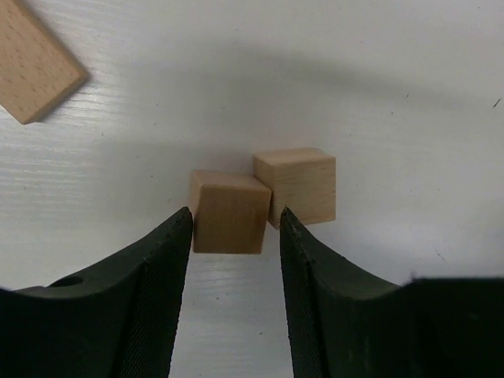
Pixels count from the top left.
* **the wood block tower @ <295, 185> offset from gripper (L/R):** 2.6 centimetres to the right
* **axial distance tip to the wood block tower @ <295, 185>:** 1.2 centimetres
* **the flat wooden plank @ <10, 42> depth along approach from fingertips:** 3.5 centimetres
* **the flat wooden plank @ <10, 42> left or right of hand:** left
